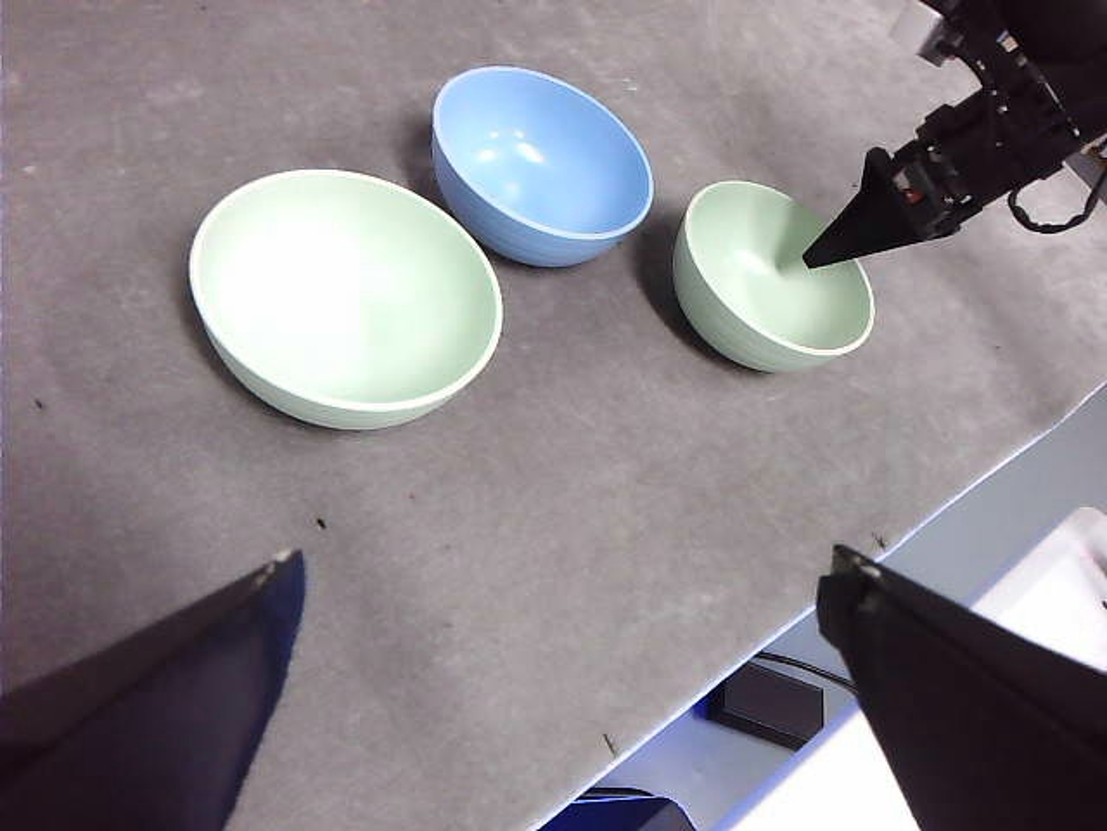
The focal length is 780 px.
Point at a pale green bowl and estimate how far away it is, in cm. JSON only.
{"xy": [348, 302], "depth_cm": 40.6}
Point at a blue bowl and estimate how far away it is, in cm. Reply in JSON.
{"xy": [543, 173], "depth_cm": 51.7}
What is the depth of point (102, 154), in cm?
40.8
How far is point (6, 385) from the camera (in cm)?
32.9
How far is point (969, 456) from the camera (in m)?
0.551
